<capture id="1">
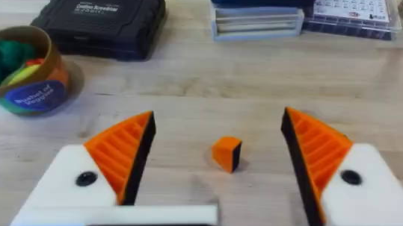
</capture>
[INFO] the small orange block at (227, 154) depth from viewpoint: 36.7 cm
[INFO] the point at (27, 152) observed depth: 46.3 cm
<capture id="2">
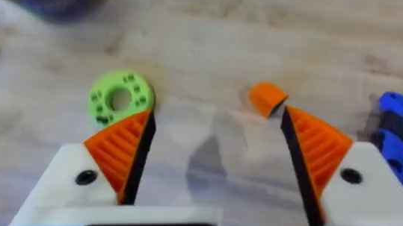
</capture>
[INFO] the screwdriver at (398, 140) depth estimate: 30.6 cm
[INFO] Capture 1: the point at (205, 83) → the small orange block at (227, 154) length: 18.6 cm
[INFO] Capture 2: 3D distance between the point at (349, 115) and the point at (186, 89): 22.4 cm
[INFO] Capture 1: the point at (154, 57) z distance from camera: 55.8 cm
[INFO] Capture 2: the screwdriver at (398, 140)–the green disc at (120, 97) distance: 35.9 cm
